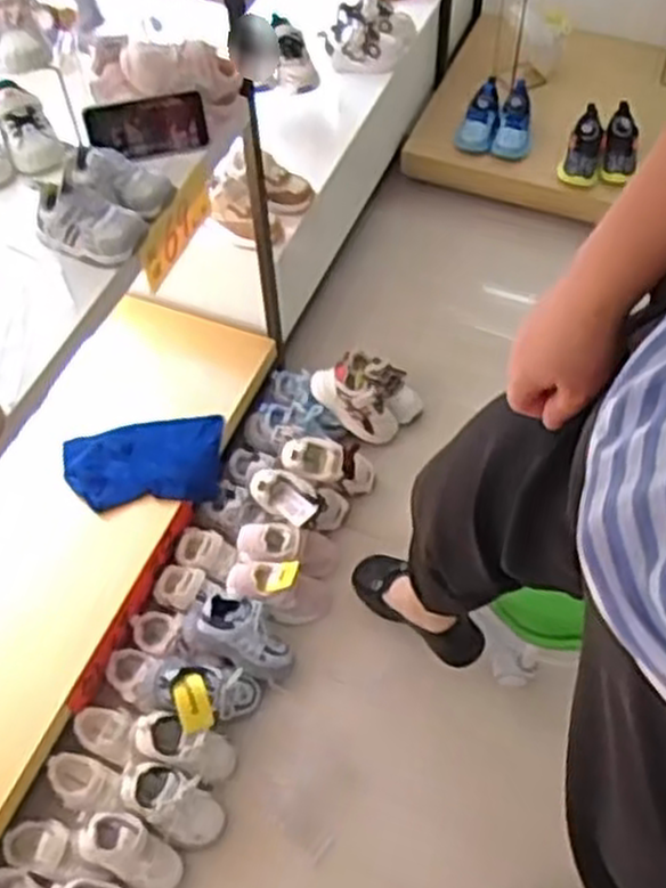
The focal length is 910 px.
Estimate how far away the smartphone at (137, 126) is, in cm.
111.2
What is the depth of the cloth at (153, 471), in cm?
146.0
